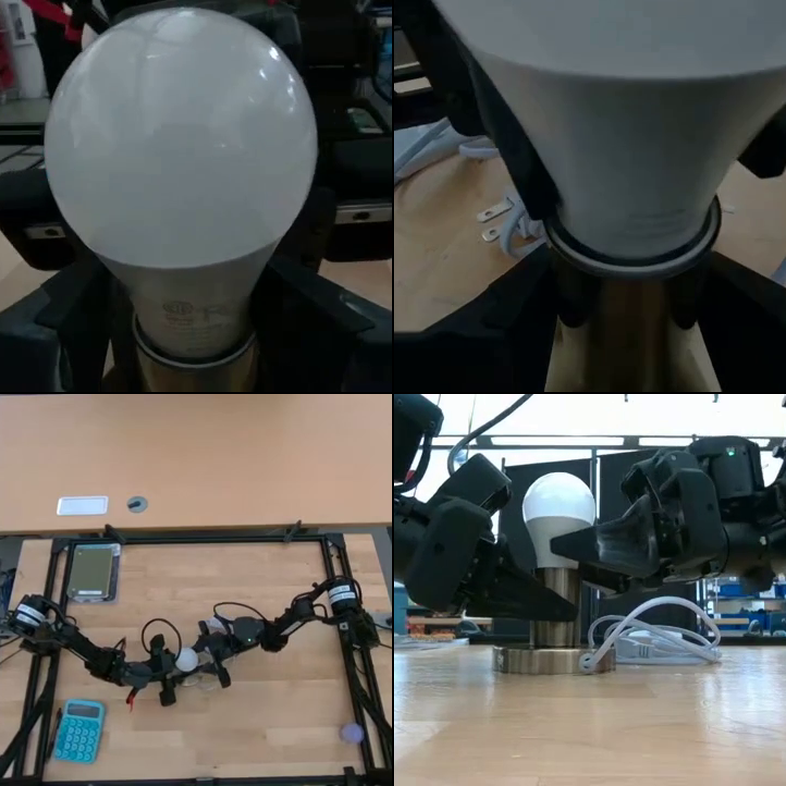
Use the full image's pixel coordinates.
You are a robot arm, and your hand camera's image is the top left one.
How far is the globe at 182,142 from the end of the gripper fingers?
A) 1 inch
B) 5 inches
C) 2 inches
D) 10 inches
C

